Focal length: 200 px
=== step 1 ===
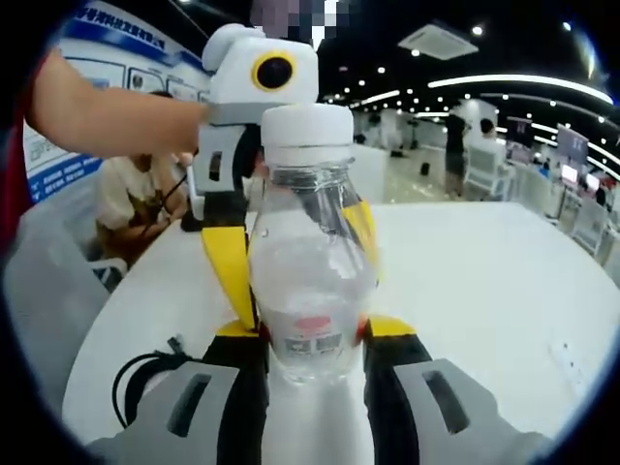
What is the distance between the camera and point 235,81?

Maybe 9.3 cm.

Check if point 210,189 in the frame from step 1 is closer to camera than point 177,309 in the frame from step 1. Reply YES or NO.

YES.

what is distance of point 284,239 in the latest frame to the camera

6.5 cm, roughly.

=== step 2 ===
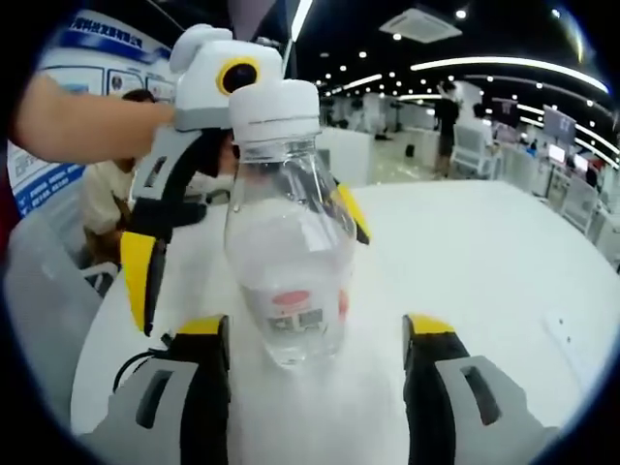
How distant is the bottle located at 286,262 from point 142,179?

The distance is about 9.9 cm.

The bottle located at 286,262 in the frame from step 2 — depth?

The camera is 7.1 cm from the bottle located at 286,262 in the frame from step 2.

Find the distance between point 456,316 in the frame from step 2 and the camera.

About 15.7 cm.

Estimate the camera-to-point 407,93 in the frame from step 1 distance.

Maybe 397.2 cm.

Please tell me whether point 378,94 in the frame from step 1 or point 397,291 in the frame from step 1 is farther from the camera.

Point 378,94 in the frame from step 1 is further away.

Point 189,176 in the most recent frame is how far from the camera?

It's 12.7 cm away.

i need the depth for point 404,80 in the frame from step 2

I'd estimate 377.0 cm.

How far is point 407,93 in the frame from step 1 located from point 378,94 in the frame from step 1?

~76.7 cm

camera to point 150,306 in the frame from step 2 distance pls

Maybe 6.7 cm.

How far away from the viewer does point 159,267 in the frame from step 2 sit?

Its depth is about 7.9 cm.

